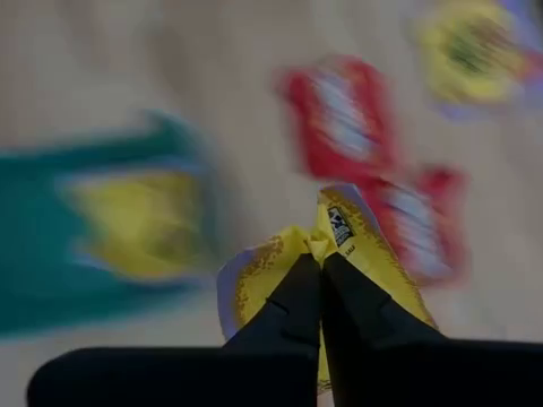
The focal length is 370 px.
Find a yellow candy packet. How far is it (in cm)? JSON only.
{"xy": [345, 233], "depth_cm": 11.1}
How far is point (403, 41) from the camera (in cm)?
25.5
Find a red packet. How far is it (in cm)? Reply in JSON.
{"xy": [335, 94], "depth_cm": 23.8}
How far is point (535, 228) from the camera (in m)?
0.242
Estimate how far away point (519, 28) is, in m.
0.244
